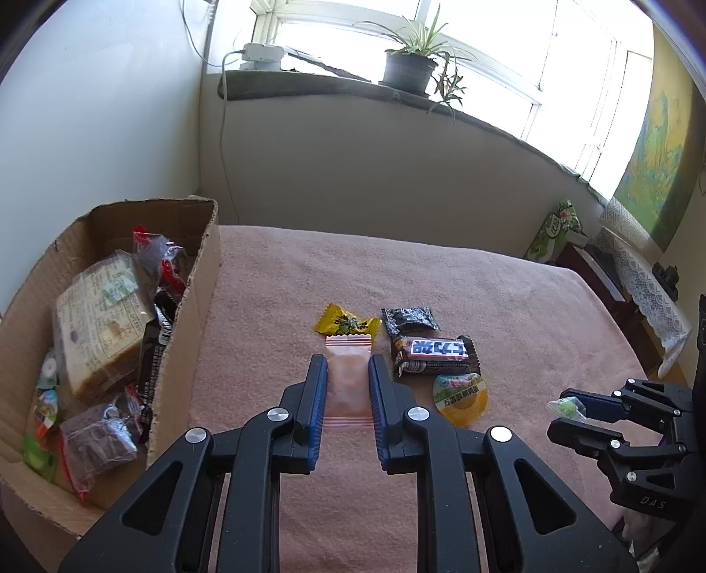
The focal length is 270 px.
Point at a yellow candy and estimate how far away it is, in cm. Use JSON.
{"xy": [347, 325], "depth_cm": 21.0}
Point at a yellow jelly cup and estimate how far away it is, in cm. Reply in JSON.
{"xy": [461, 397], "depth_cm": 17.3}
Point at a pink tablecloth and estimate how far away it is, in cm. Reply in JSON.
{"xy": [508, 300], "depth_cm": 29.1}
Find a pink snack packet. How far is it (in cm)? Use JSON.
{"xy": [347, 388], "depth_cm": 11.5}
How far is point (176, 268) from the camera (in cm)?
17.3
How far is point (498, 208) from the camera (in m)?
0.77
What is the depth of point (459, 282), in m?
0.30
